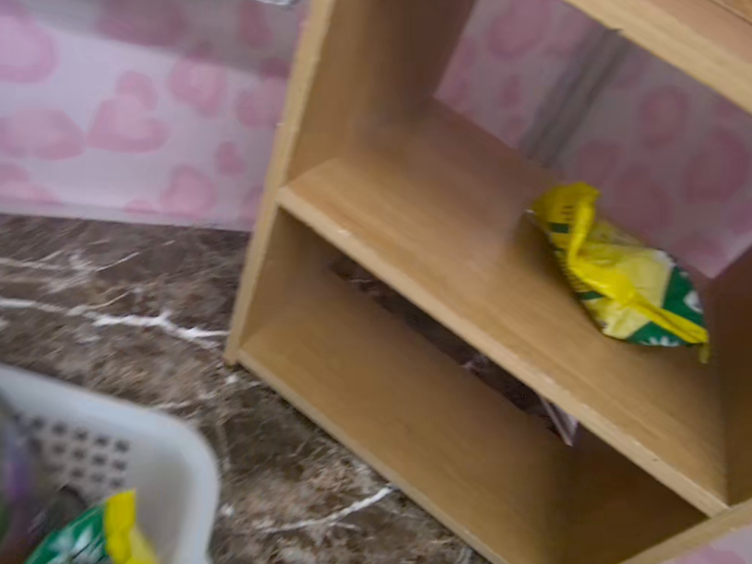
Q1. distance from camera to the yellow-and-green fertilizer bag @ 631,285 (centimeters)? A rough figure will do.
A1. about 31 cm

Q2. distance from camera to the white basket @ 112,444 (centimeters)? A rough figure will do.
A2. about 26 cm

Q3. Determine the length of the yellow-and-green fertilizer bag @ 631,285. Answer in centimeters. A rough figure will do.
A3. about 12 cm

